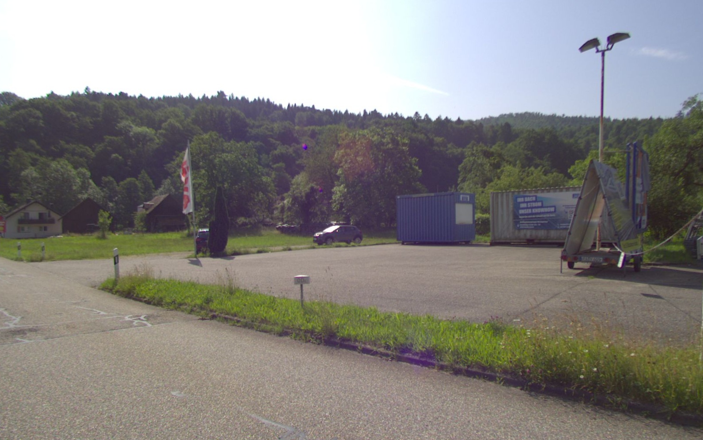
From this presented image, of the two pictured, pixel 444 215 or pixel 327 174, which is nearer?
pixel 444 215

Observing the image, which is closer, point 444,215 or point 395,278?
point 395,278

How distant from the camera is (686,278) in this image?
35.2 ft

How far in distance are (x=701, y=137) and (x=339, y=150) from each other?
1548 inches

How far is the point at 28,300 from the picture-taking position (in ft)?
35.9

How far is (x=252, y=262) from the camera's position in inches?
741

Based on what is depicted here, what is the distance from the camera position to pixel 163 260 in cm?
2403

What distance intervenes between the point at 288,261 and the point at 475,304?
1108 centimetres

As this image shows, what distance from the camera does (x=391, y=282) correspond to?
11.2 metres

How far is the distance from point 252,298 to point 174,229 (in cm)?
7560

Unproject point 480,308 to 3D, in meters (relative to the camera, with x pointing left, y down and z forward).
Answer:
(-2.35, 1.56, 8.08)

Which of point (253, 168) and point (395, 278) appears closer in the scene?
point (395, 278)

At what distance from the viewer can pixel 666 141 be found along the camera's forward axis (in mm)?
32508

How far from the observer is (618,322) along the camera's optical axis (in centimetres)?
680

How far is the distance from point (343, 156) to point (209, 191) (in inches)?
1183

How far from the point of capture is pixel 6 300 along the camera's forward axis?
10.9 meters

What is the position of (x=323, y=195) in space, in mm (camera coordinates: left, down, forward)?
(3737, -3246, 59401)

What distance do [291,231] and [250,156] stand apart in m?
23.4

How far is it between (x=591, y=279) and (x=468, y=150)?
58500mm

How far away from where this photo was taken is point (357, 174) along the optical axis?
51.6 meters

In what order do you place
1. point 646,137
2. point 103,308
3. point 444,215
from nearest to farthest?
point 103,308 < point 444,215 < point 646,137

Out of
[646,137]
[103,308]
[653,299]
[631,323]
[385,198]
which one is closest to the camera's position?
[631,323]

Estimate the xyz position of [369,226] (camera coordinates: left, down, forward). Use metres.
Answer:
(-2.04, 0.67, 50.04)
